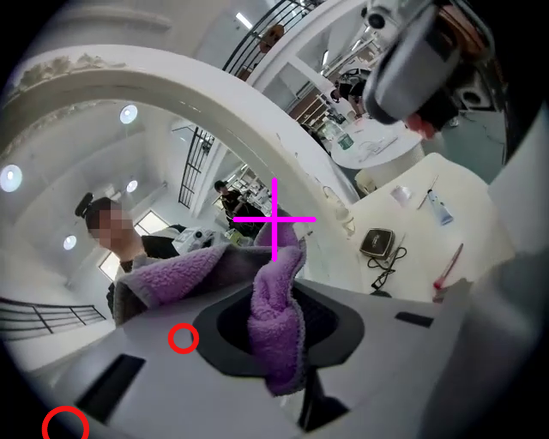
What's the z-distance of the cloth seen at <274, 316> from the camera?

Around 6.9 centimeters.

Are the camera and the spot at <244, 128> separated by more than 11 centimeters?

yes

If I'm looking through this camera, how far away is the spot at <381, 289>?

The camera is 18.8 centimeters from the spot at <381, 289>.

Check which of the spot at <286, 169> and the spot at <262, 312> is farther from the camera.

That's the spot at <286, 169>.

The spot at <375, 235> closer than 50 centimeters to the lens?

yes

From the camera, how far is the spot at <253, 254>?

I'd estimate 10.9 centimeters.

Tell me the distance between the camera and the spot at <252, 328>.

The camera is 6.6 centimeters from the spot at <252, 328>.

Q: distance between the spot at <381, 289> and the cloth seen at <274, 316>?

About 25.1 centimeters, straight-line.

